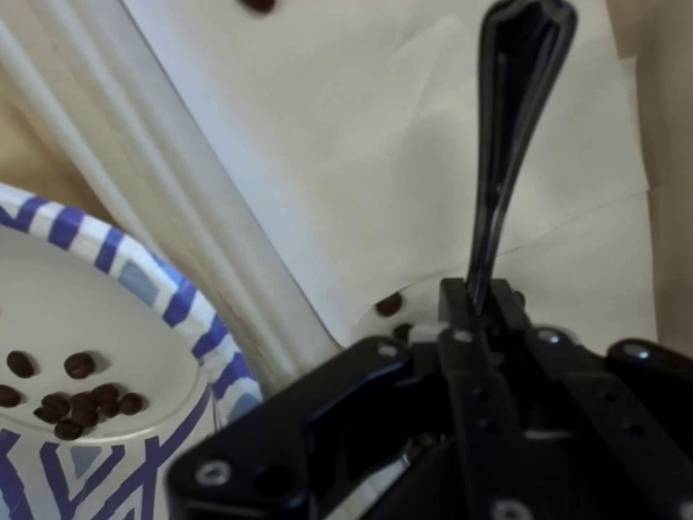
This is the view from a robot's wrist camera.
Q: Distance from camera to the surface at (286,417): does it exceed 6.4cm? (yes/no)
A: Yes
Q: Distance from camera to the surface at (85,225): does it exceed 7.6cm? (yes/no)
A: Yes
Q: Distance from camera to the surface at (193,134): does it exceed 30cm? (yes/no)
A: No
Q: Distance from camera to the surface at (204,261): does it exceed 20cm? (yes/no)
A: No
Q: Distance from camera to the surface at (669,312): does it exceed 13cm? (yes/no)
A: Yes
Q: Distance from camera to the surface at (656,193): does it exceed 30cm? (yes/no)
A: No
